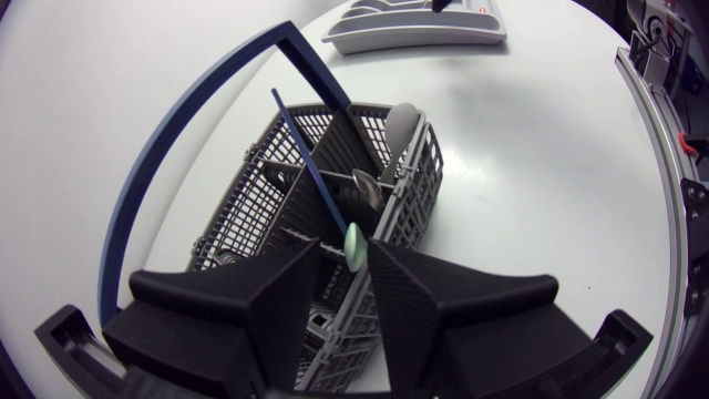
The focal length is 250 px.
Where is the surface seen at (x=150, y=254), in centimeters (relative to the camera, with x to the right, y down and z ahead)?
(-44.3, 16.8, 43.0)

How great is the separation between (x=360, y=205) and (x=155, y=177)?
0.53 meters

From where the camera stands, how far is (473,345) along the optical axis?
34mm

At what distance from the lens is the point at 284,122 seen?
0.23 m

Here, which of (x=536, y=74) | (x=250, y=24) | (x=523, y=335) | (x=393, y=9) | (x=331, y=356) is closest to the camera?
(x=523, y=335)

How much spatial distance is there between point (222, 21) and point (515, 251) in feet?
2.58

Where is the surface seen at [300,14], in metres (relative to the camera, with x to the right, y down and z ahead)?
(-0.162, -0.620, 0.782)

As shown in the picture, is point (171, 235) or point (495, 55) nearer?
point (495, 55)

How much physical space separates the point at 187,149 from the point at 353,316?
58.5 centimetres

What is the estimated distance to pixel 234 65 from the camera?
105 mm

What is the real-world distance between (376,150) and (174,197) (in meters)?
0.53

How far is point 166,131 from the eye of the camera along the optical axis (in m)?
0.09

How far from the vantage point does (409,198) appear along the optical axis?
153mm

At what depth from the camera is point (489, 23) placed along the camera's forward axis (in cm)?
34.8

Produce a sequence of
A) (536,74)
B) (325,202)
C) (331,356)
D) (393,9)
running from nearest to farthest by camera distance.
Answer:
(331,356), (325,202), (536,74), (393,9)

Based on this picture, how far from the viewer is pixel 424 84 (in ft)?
1.14

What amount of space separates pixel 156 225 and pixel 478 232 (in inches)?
24.83

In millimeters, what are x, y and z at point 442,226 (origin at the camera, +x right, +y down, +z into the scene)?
(98, 45, 233)

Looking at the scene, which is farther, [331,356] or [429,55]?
[429,55]

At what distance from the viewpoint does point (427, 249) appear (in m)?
0.23

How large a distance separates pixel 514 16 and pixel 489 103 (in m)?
0.32

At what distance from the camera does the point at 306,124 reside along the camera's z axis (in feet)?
0.79
